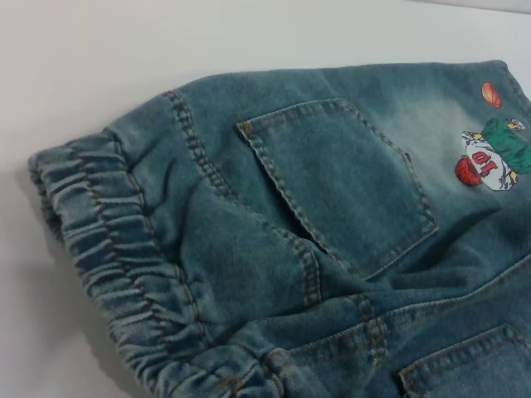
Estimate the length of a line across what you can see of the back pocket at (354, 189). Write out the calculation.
Physical size ≈ 12.5 cm
Endpoints: (296, 105), (401, 256)
Apparent size = sqrt((401 - 296)^2 + (256 - 105)^2) = 184 px
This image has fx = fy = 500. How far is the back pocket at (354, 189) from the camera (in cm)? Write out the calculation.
Depth = focal length * physical size / apparent size = 500 * 12.5 / 184 = 34.0 cm
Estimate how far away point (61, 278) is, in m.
0.24
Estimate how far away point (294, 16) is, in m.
0.42
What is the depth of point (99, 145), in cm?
26.6
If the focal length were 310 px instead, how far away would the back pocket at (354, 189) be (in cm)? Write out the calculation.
Depth = focal length * physical size / apparent size = 310 * 12.5 / 184 = 21.1 cm
